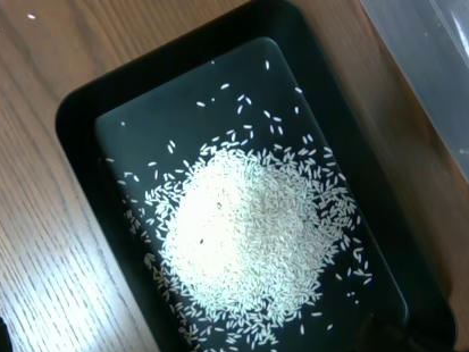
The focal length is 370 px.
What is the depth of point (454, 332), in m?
0.242
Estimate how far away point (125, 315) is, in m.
0.290
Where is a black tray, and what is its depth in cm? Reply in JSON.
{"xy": [131, 111], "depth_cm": 28.7}
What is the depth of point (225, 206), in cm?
28.3
